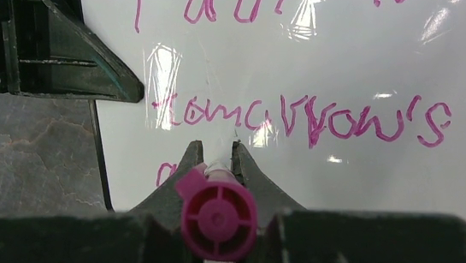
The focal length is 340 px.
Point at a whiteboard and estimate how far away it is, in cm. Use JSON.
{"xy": [323, 35], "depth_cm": 18.0}
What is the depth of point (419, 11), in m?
0.16
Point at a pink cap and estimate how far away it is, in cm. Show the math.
Position in the image: (219, 209)
Edge pixels: (181, 217), (256, 207)
Size in the image = √((256 − 181)² + (217 − 207)²) = 76 px
Physical size ≈ 1.4 cm
Distance from the camera = focal length × physical size / size in the image = 340 × 1.4 / 76 = 6.3 cm
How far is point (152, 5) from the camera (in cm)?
20.7
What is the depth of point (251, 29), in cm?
19.1
